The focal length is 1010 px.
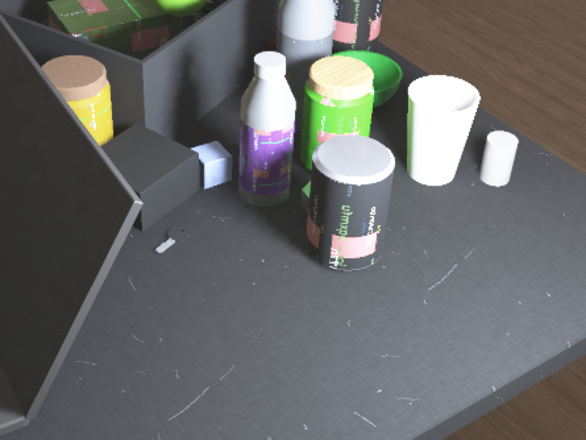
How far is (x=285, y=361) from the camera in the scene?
86.4 centimetres

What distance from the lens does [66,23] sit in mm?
1169

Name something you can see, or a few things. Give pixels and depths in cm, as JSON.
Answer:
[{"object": "cup", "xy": [437, 128], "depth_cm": 101.5}, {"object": "block", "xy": [213, 164], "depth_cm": 103.1}]

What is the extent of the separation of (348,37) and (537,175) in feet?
0.999

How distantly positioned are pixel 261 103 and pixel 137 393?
11.80 inches

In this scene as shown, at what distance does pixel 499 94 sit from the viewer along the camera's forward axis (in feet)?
9.416

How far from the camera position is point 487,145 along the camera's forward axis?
1056 mm

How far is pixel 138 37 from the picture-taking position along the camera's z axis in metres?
1.198

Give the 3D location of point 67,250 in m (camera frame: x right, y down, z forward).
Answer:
(-0.173, 0.024, 0.773)

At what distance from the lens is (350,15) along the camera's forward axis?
1.229 m

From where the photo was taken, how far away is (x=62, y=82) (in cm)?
97.8

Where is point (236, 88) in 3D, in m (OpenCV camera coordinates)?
(-0.067, -0.155, 1.197)

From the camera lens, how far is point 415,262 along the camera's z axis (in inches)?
38.31
